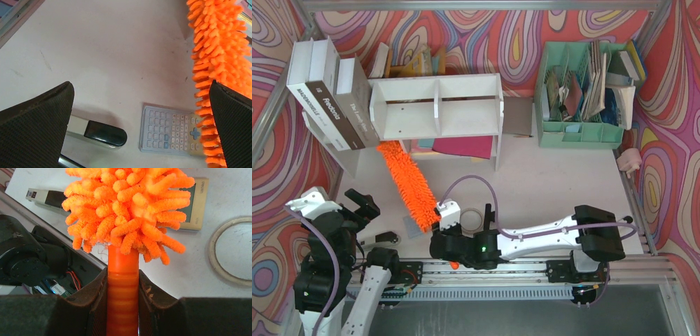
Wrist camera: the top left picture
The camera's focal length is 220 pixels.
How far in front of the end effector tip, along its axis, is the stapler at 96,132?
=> 4.5 centimetres.
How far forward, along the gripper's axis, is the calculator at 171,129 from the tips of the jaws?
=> 7.6 centimetres.
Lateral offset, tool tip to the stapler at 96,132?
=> Left 7.0 centimetres.
